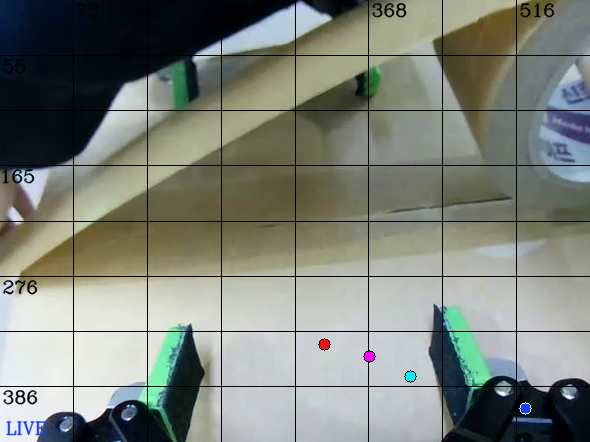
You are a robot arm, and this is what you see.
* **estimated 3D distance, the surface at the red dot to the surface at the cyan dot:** 0.033 m
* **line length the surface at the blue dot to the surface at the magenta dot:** 0.064 m
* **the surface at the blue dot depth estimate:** 0.093 m
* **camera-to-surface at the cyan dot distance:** 0.144 m
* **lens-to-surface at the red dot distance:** 0.154 m
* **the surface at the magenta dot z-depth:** 0.149 m
